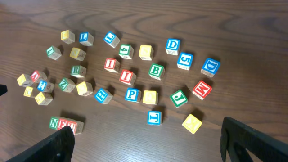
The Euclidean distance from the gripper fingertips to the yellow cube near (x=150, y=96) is 251 millimetres.
